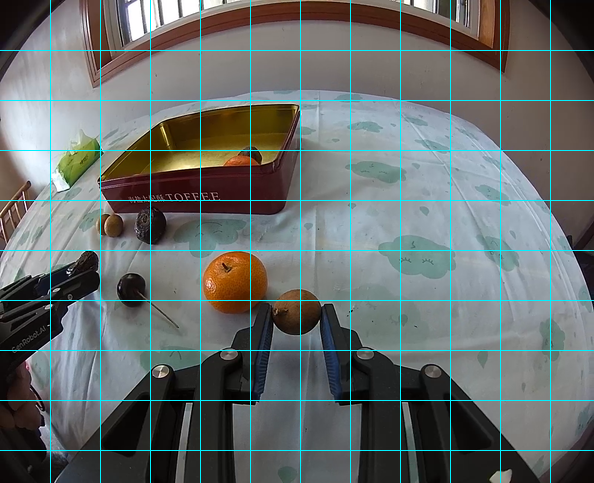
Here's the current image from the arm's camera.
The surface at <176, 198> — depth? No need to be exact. 20cm
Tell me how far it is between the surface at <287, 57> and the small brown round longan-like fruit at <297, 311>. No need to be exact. 70cm
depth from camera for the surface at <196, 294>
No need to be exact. 16cm
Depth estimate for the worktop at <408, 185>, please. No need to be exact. 23cm
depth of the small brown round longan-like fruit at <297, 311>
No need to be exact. 11cm
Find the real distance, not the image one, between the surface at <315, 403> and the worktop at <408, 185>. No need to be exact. 23cm
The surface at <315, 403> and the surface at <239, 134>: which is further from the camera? the surface at <239, 134>
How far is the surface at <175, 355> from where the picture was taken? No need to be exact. 13cm
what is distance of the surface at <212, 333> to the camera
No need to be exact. 14cm
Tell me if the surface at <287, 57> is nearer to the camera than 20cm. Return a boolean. false
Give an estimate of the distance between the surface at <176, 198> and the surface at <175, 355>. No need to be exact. 14cm
